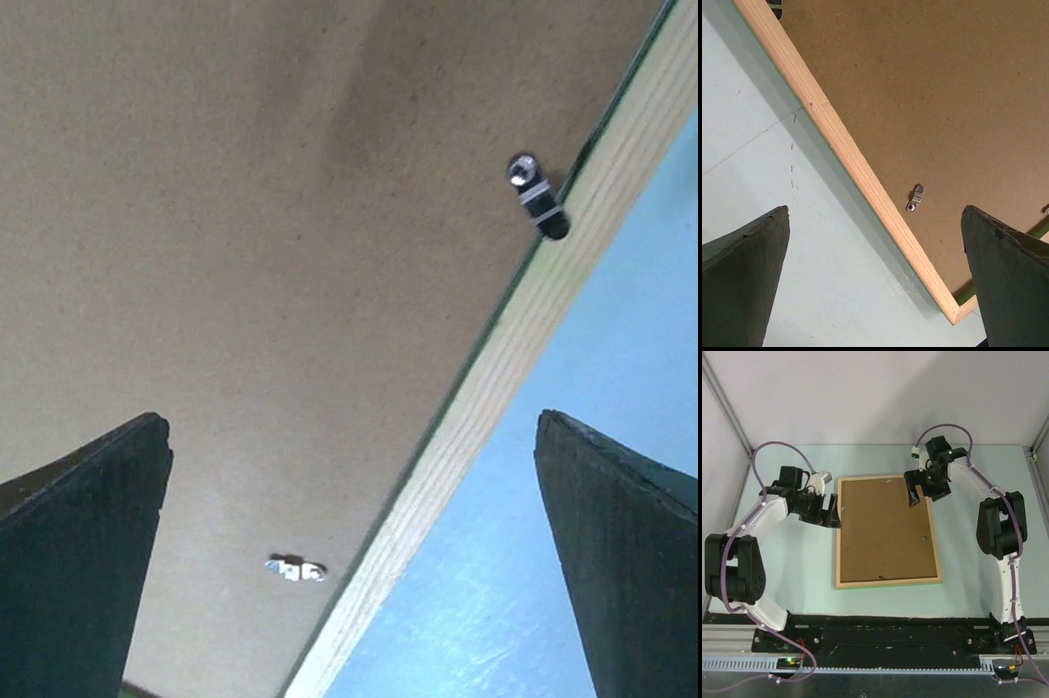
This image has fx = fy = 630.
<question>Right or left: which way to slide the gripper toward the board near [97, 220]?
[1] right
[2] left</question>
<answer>[2] left</answer>
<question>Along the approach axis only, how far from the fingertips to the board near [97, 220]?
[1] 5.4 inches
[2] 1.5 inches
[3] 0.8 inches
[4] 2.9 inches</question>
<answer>[4] 2.9 inches</answer>
